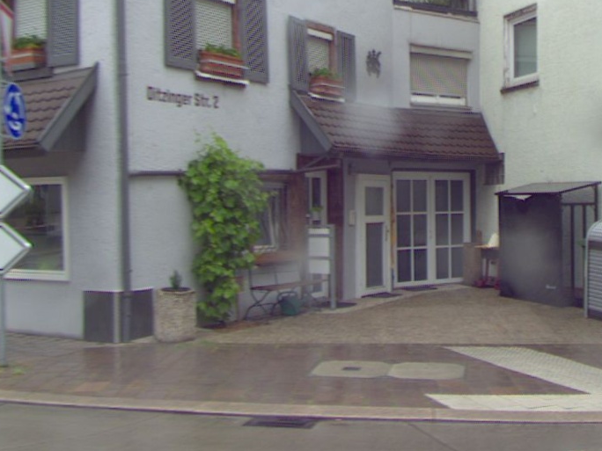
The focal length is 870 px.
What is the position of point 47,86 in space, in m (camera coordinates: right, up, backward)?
(-3.04, 1.63, -10.94)

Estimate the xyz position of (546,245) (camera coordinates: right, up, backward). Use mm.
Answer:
(3830, -304, -13130)

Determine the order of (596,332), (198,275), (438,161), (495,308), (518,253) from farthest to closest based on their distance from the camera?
(438,161) > (518,253) > (495,308) > (198,275) > (596,332)

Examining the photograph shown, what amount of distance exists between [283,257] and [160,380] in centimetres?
329

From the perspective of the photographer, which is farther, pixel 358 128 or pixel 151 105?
pixel 358 128

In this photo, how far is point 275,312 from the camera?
1287cm

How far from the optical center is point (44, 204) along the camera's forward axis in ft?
37.3

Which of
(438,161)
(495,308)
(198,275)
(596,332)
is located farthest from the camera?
(438,161)

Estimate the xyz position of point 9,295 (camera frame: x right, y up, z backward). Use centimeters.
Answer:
(-376, -88, -1177)

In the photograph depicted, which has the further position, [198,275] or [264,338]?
[198,275]

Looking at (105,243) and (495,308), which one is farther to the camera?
(495,308)

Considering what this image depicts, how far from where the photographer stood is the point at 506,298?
13762 millimetres

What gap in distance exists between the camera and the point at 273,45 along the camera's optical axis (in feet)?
42.6

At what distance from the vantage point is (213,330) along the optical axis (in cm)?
1157

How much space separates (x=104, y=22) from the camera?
10.5 meters

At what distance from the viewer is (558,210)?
14079mm

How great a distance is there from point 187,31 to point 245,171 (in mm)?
1920

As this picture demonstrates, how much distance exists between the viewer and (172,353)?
10.5 meters

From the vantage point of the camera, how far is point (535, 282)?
1343cm

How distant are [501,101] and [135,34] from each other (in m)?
7.53

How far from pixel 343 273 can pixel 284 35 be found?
154 inches

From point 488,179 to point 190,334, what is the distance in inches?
308

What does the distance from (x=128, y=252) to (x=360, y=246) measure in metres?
5.12
